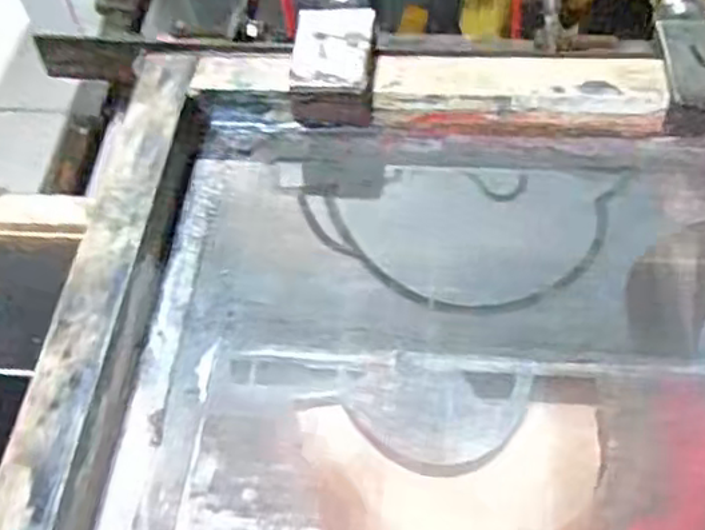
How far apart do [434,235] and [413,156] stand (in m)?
0.06

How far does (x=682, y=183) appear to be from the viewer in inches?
20.65

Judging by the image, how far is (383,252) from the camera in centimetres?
51.9

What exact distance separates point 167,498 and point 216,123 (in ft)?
0.84

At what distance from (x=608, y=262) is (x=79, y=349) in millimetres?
304

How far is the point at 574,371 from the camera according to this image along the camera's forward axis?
18.06 inches

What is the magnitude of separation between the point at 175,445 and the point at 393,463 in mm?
116

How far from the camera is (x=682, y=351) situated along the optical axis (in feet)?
1.51

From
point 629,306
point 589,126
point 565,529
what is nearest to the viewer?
point 565,529

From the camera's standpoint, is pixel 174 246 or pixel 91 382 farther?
pixel 174 246

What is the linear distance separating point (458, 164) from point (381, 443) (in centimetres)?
20.3

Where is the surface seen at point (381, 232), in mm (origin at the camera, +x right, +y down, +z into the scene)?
(18, -20, 527)

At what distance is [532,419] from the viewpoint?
0.45m

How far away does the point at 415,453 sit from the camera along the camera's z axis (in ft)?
1.42

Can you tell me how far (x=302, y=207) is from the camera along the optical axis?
1.766 ft

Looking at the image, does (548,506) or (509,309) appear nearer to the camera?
(548,506)

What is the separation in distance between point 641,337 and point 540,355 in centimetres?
5.8

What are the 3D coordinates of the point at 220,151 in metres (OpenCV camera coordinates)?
(-0.089, -0.077, 0.568)

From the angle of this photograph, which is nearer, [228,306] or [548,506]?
[548,506]

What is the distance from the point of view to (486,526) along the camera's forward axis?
411 mm

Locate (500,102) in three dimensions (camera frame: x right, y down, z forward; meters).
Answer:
(0.095, -0.105, 0.541)

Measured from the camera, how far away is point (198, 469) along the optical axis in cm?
43.8

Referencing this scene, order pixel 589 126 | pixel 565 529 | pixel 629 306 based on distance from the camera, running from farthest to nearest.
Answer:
pixel 589 126, pixel 629 306, pixel 565 529
